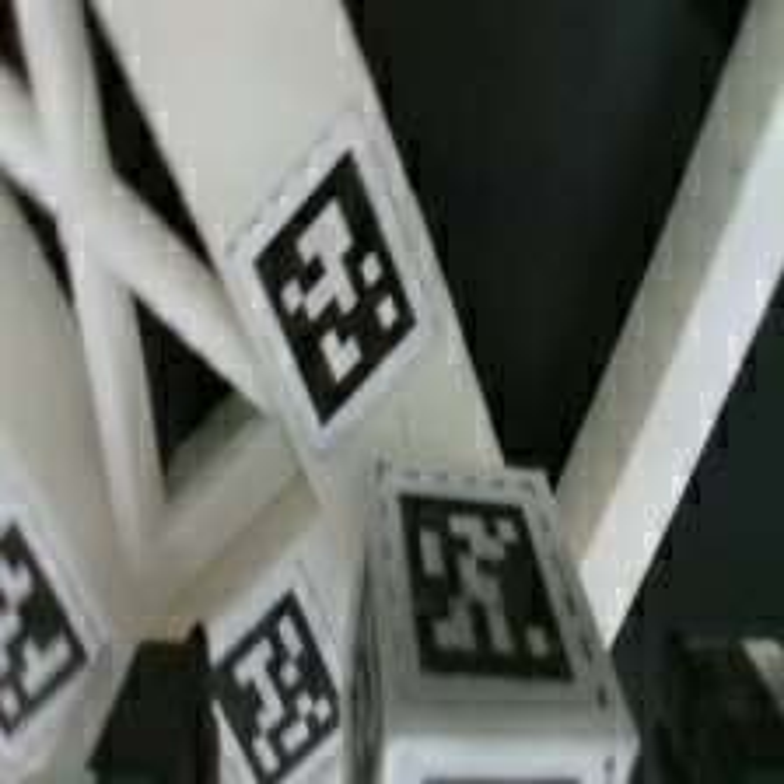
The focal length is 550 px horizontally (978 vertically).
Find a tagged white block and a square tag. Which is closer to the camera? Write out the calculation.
Tagged white block: pixel (481, 656), depth: about 7.1 cm
Square tag: pixel (327, 267), depth: about 9.2 cm
Comparison: 7.1 < 9.2
Closer to the camera: tagged white block
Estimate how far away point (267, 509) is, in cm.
11.0
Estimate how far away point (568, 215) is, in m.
0.190
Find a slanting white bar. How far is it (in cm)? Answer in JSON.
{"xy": [715, 264], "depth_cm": 16.3}
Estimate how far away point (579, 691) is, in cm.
7.0
